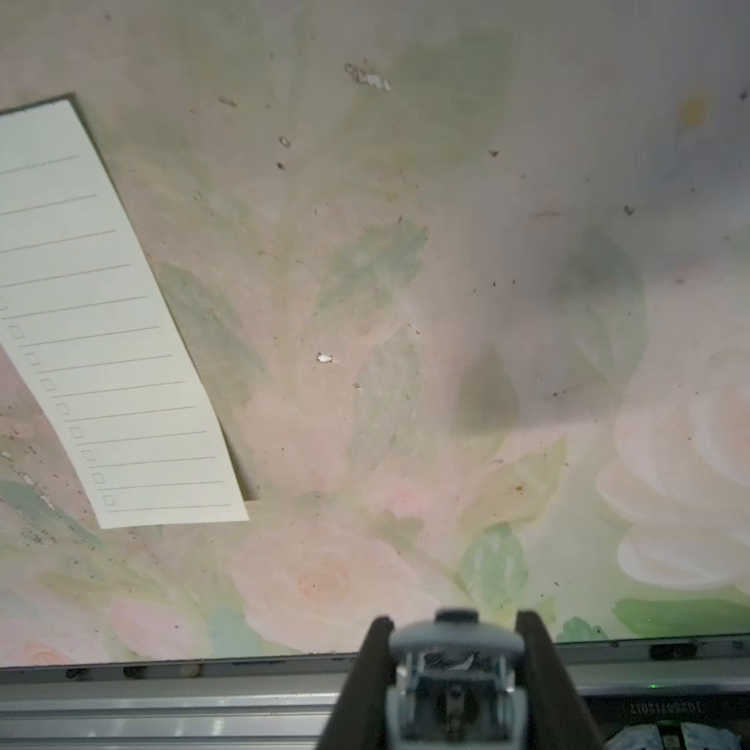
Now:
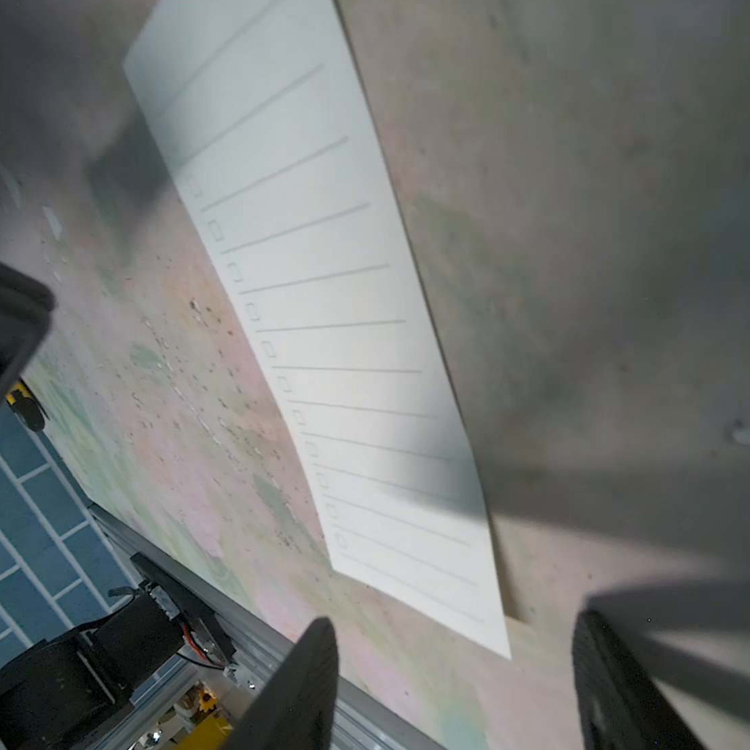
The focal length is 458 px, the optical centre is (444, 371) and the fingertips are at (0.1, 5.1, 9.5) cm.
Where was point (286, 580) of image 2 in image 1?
[34, 585]
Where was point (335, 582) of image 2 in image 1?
[99, 553]
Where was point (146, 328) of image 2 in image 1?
out of view
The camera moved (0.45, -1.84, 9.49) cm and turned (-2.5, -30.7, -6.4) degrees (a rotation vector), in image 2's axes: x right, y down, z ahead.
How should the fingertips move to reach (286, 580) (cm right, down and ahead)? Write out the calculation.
Same point in image 1: (34, 585)
Lens distortion: small
With the camera's turn undone = (34, 585) rotated by (2.5, 30.7, 6.4) degrees = (343, 489)
Disparity in y = 489 − 580 = -91 px
Pixels from centre = 489 − 371 = 118 px
Depth = (focal length × move down − pixels from centre × move ahead) / disparity = (458 × (-1.84) − 118 × 9.49) / (-91) = (-842.72 − 1119.82) / (-91) = -1962.54 / (-91) = 21.6 cm
Right of the camera ≈ -7.4 cm
Down from the camera ≈ 9.1 cm
From the fingertips = (right, down, depth) − fingertips = (-7.4, 9.1, 21.6) − (0.1, 5.1, 9.5) = (-7.5, 4.0, 12.1) cm
Between the fingers? no
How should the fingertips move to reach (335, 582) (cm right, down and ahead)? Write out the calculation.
Same point in image 1: (99, 553)
Lens distortion: small
With the camera's turn undone = (99, 553) rotated by (2.5, 30.7, 6.4) degrees = (383, 477)
Disparity in y = 477 − 582 = -105 px
Pixels from centre = 477 − 371 = 106 px
Depth = (focal length × move down − pixels from centre × move ahead) / disparity = (458 × (-1.84) − 106 × 9.49) / (-105) = (-842.72 − 1005.94) / (-105) = -1848.66 / (-105) = 17.6 cm
Right of the camera ≈ -4.2 cm
Down from the camera ≈ 7.5 cm
From the fingertips = (right, down, depth) − fingertips = (-4.2, 7.5, 17.6) − (0.1, 5.1, 9.5) = (-4.3, 2.4, 8.1) cm
Between the fingers? no
